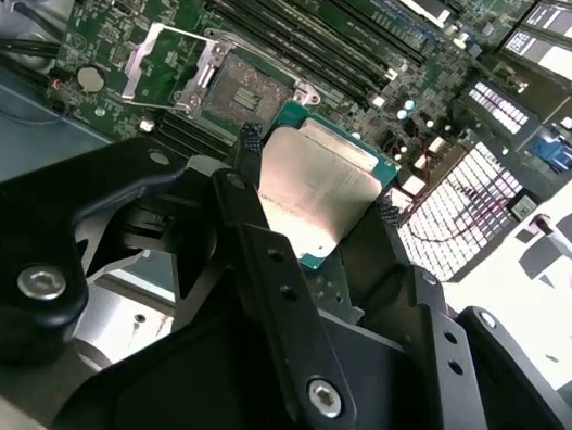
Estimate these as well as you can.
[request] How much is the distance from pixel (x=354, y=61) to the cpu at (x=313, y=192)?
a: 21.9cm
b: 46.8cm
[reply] a: 21.9cm
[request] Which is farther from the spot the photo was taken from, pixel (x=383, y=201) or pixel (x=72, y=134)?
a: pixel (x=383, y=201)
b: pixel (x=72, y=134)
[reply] b: pixel (x=72, y=134)
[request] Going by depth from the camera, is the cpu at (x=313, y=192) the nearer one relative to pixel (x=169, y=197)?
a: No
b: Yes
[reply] a: No
